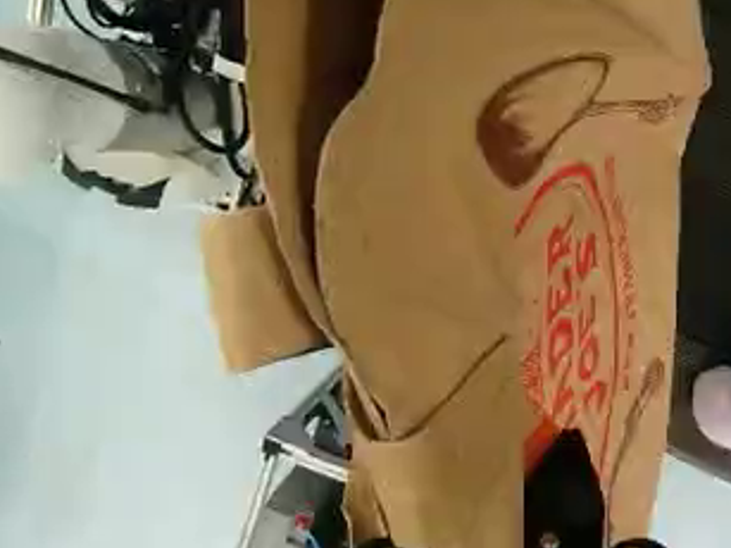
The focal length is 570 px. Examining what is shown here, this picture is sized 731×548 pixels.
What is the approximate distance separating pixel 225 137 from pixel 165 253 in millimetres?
676

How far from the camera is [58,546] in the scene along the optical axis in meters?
1.723

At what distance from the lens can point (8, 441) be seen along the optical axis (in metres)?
1.684

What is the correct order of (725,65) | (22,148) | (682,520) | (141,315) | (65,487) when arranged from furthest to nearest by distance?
(65,487) → (141,315) → (682,520) → (22,148) → (725,65)

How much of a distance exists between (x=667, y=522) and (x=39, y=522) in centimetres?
164.6

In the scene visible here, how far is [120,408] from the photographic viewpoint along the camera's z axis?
156.2 centimetres

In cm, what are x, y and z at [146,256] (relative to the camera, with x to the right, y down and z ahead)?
(-47.4, -3.1, 144.1)

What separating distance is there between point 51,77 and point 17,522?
1.635 meters

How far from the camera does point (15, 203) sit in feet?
4.951

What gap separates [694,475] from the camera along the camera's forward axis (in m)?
1.155

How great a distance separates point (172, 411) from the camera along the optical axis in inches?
59.85

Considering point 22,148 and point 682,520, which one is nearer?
point 22,148

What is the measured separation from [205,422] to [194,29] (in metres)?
0.990

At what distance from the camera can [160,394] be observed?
1521mm

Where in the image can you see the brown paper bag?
[510, 8]

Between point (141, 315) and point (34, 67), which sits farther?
point (141, 315)

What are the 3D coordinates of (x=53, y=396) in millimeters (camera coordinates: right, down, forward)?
(-749, 315, 1611)

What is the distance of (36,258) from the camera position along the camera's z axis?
1529mm
